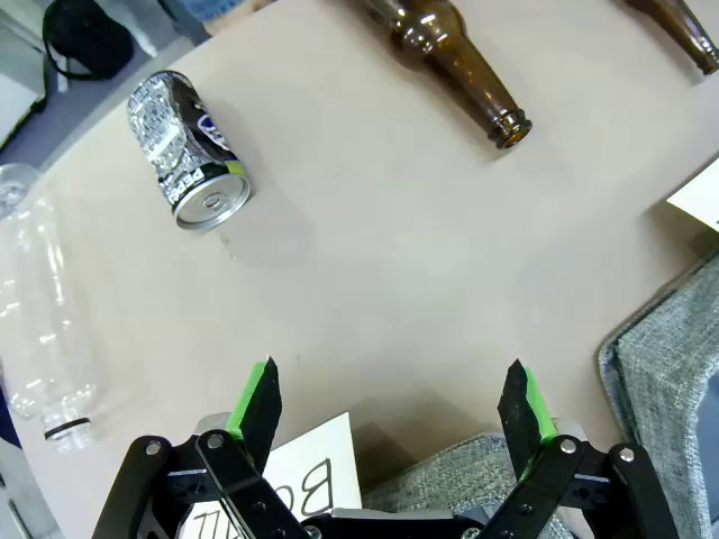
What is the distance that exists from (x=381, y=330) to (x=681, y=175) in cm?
23.9

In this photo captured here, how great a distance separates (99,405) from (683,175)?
0.476m

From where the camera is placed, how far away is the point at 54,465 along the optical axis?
0.905ft

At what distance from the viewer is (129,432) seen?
26.4 cm

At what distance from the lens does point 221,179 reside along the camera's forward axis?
22.3 cm

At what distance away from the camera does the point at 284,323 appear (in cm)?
25.2

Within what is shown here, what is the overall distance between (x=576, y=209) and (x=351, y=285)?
15.1 cm

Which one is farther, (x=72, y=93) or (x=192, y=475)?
(x=72, y=93)

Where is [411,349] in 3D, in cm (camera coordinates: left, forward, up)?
(-3.1, 23.8, -4.4)

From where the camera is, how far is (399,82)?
25.5cm

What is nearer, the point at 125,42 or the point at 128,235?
the point at 128,235

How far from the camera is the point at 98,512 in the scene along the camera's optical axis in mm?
265

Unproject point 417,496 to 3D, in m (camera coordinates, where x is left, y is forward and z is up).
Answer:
(-0.029, 0.181, -0.110)

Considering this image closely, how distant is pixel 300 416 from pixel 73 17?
1.893m

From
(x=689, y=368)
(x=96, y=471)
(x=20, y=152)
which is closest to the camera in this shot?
(x=689, y=368)

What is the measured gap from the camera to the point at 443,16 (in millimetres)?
210

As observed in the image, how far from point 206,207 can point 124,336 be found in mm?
124

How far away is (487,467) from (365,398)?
0.290 feet

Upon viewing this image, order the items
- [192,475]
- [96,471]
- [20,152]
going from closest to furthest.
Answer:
[192,475]
[96,471]
[20,152]

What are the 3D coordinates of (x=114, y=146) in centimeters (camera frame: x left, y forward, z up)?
(20.8, 29.0, 10.9)

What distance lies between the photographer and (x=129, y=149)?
286 mm

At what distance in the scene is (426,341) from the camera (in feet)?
0.779

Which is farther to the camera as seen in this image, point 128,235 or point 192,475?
point 128,235
